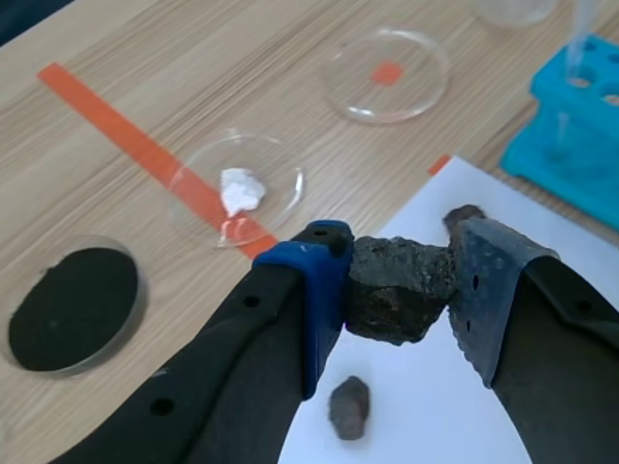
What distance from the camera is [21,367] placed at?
31.9 cm

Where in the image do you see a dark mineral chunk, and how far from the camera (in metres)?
(389,294), 0.137 metres

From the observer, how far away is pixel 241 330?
95 mm

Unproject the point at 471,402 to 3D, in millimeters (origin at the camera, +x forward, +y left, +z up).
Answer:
(264, -79, -84)

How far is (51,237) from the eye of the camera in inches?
14.62

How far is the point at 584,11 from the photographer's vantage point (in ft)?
0.777

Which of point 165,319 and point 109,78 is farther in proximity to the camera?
point 109,78

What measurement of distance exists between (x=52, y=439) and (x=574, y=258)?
295mm

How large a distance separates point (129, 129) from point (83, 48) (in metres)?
0.116

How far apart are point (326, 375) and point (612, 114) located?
19.2 centimetres

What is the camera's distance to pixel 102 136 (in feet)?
1.367

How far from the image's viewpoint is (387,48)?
0.416m

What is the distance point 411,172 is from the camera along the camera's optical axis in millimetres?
349

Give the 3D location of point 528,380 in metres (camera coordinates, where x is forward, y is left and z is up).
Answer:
(0.109, -0.045, -0.030)

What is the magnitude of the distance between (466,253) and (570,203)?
0.675 feet

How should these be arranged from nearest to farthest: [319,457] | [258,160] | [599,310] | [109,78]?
[599,310]
[319,457]
[258,160]
[109,78]

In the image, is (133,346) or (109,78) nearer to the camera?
(133,346)

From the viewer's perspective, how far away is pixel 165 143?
402 mm
